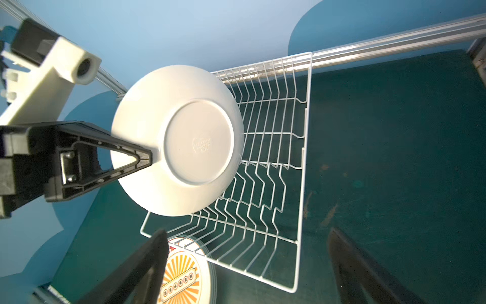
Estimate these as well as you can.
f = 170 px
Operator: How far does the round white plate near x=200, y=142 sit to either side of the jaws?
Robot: Left 2.4 inches.
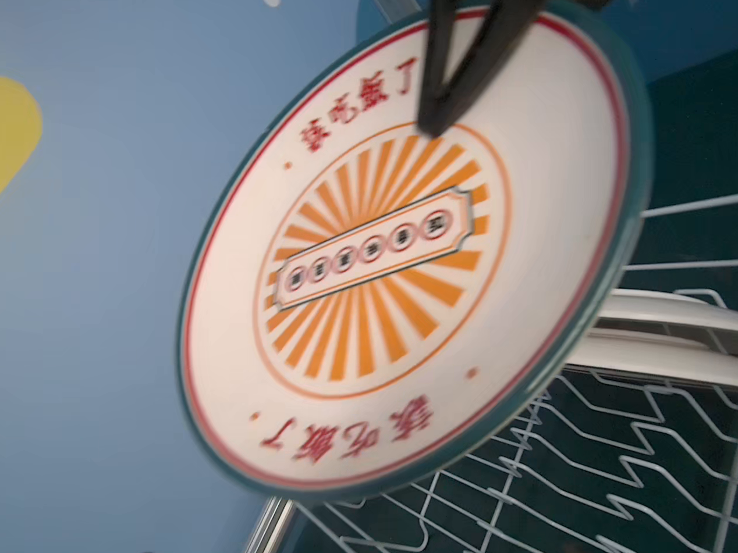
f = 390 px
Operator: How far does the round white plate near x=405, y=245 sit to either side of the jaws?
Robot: Right 0.8 inches.
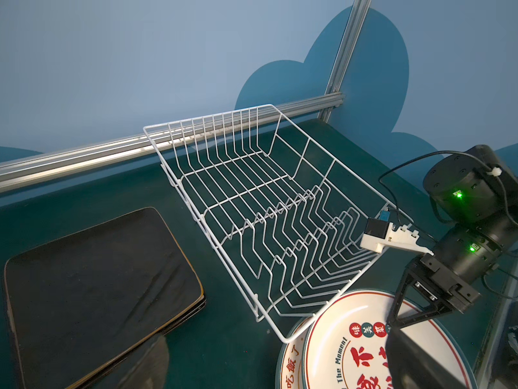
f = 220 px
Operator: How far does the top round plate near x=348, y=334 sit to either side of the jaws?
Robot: Right 4.1 inches.
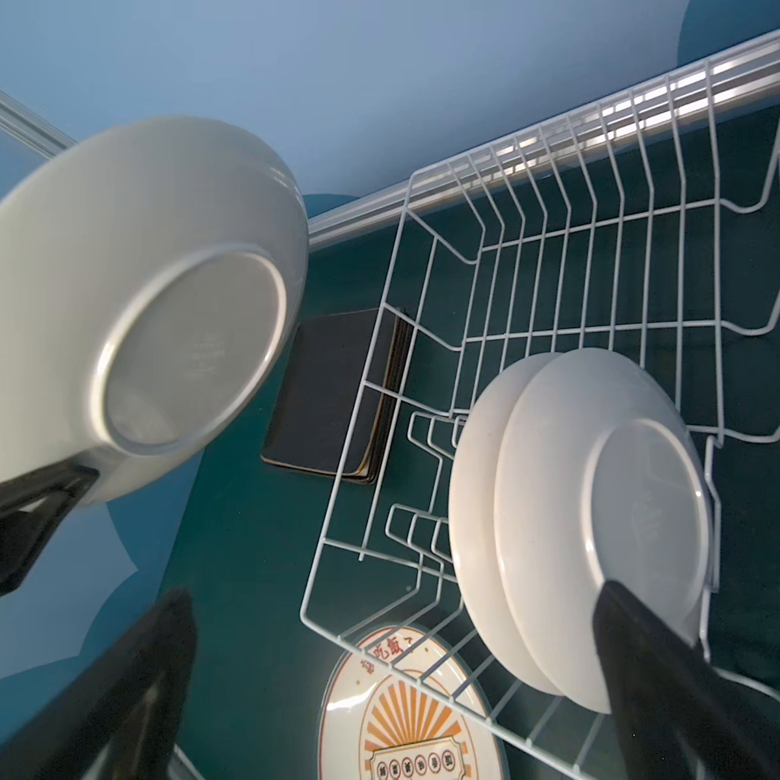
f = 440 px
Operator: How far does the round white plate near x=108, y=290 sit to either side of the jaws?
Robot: Left 4.1 inches.
